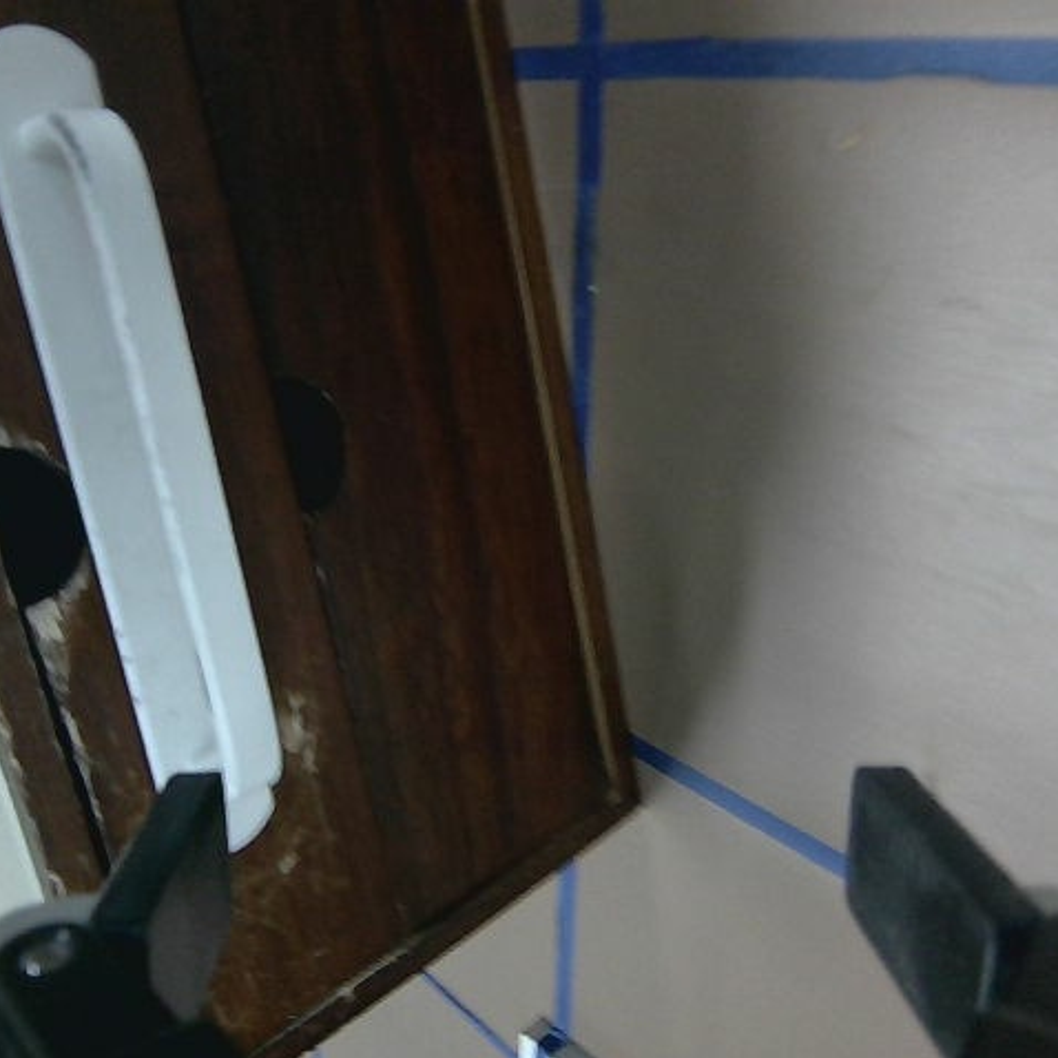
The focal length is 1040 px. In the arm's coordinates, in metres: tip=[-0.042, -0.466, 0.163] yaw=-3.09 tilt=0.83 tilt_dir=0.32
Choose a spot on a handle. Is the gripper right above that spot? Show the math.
Handle: at (71, 182)
Going straight down, the gripper lands at: (996, 493)
Error right in the picture ≈ -0.148 m
Error up in the picture ≈ 0.081 m
Picture right, in the arm's axes = (cos(yaw), sin(yaw)) = (cos(-3.09), sin(-3.09)) = (-0.999, -0.052)
Picture up, in the arm's axes = (-sin(yaw), cos(yaw)) = (0.052, -0.999)
Move = error right * picture right + error up * picture up = -0.148 * (-0.999, -0.052) + 0.081 * (0.052, -0.999) = (0.152, -0.073) m
Target = tip + move = (-0.042, -0.466) + (0.152, -0.073) = (0.110, -0.539) m
Length of the move = sqrt(0.152^2 + (-0.073)^2) = 0.169 m
Lined up (within 0.02 m)? 0.169 >= 0.02, so no
